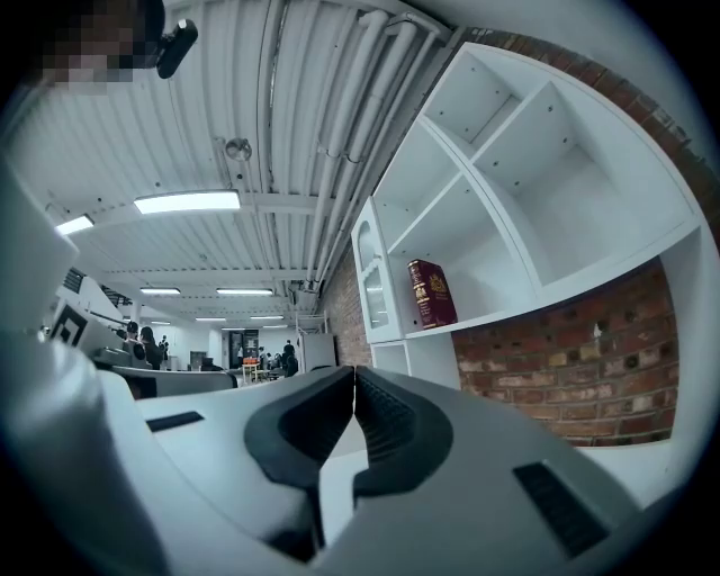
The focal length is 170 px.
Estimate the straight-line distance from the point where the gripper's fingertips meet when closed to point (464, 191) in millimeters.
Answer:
478

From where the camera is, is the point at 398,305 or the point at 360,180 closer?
the point at 398,305

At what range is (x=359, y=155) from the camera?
1.07m

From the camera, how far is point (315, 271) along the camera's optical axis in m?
2.98

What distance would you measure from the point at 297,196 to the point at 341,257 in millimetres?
1019

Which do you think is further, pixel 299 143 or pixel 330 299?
pixel 330 299

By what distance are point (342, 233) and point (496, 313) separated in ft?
6.17

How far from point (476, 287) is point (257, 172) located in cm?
203.5

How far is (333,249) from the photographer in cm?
221.9

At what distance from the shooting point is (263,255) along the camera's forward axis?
2.62 meters

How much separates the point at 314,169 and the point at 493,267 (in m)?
1.76

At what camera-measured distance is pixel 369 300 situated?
79.5 cm

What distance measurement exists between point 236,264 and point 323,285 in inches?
71.49

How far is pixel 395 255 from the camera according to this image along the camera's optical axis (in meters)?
0.66

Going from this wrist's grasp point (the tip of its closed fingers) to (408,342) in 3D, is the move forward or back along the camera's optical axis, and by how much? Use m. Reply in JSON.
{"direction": "forward", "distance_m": 0.434}

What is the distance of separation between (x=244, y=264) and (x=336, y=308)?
6.746ft

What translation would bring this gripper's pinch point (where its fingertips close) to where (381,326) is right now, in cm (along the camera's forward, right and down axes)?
(55.3, 9.7, 11.1)

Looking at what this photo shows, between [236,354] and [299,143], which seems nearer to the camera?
[299,143]

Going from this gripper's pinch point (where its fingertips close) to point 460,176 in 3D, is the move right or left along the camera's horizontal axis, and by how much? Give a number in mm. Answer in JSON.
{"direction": "right", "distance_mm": 242}

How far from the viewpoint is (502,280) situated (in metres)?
0.44

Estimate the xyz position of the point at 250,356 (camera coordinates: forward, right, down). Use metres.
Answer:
(3.831, -2.863, 1.854)

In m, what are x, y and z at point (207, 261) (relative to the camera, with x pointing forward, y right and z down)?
(2.608, -2.914, -0.463)

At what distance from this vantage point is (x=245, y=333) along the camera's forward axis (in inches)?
157.79

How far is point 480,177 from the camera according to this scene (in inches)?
10.70

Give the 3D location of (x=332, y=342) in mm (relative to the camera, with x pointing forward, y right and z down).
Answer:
(2685, -440, 935)

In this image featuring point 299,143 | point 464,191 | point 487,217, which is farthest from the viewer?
point 299,143

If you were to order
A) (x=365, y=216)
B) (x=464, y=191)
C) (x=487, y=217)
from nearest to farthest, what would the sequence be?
1. (x=464, y=191)
2. (x=487, y=217)
3. (x=365, y=216)
